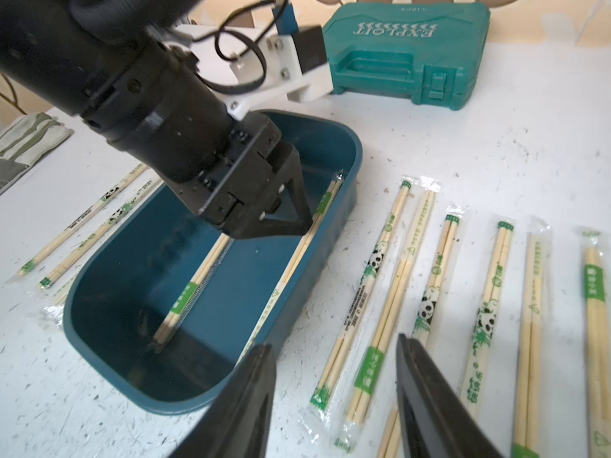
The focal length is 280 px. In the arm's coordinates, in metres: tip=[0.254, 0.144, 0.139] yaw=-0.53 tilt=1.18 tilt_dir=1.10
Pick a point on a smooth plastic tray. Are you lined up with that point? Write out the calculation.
Smooth plastic tray: pixel (133, 279)
Where the gripper would land, going straight down: (359, 414)
Error right in the image ≈ -0.199 m
Error up in the image ≈ 0.093 m
Image right, in the arm's axes = (cos(yaw), sin(yaw)) = (cos(-0.53), sin(-0.53)) = (0.863, -0.506)
Image up, in the arm's axes = (-sin(yaw), cos(yaw)) = (0.506, 0.863)
Move = error right × image right + error up × image up = -0.199 × (0.863, -0.506) + 0.093 × (0.506, 0.863) = (-0.125, 0.181) m
Goal = tip + move = (0.254, 0.144) + (-0.125, 0.181) = (0.129, 0.325) m
Length of the move = √((-0.125)² + 0.181²) = 0.220 m
Lined up (within 0.02 m)? 0.220 ≥ 0.02, so no
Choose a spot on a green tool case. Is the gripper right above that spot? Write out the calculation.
Green tool case: pixel (401, 50)
Where the gripper would land, going straight down: (359, 414)
Error right in the image ≈ 0.080 m
Error up in the image ≈ 0.363 m
Image right, in the arm's axes = (cos(yaw), sin(yaw)) = (cos(-0.53), sin(-0.53)) = (0.863, -0.506)
Image up, in the arm's axes = (-sin(yaw), cos(yaw)) = (0.506, 0.863)
Move = error right × image right + error up × image up = 0.080 × (0.863, -0.506) + 0.363 × (0.506, 0.863) = (0.253, 0.273) m
Goal = tip + move = (0.254, 0.144) + (0.253, 0.273) = (0.507, 0.417) m
Length of the move = √(0.253² + 0.273²) = 0.372 m
Lined up (within 0.02 m)? 0.372 ≥ 0.02, so no
